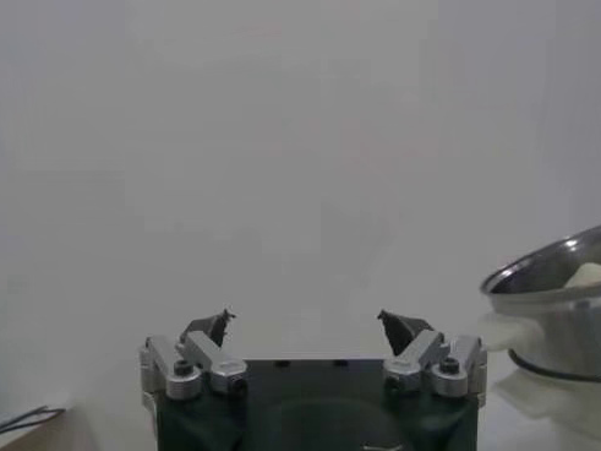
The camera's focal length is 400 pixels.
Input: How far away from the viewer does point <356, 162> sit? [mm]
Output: Around 717 mm.
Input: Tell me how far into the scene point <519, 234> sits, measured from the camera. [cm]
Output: Roughly 73.4 cm from the viewpoint.
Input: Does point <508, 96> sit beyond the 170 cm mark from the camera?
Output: No
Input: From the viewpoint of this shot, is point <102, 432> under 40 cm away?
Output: No
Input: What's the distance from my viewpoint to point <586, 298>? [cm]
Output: It's 29.9 cm away.
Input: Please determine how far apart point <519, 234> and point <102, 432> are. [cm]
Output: Around 81.1 cm.
